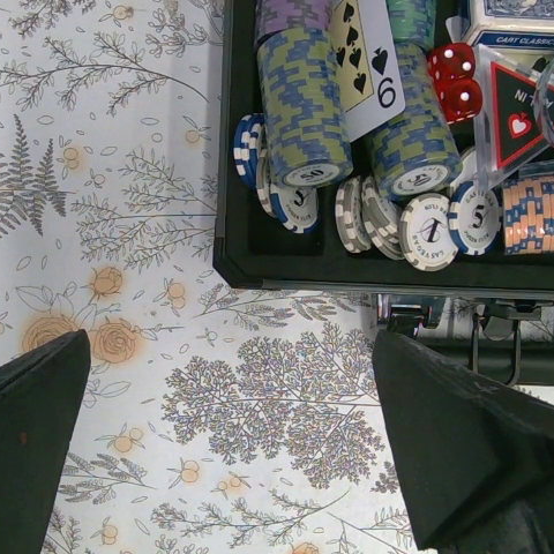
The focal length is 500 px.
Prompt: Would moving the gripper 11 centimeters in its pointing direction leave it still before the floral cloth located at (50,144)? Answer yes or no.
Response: yes

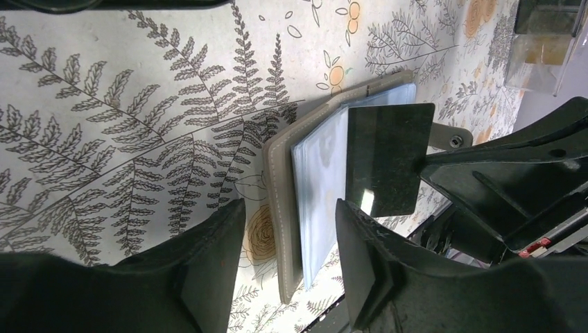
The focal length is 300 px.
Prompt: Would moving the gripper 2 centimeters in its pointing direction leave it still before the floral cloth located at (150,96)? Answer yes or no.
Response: no

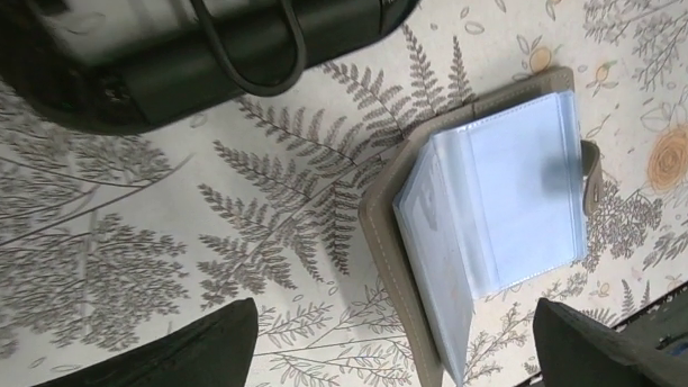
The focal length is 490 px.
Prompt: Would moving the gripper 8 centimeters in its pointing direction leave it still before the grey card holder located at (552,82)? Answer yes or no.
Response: yes

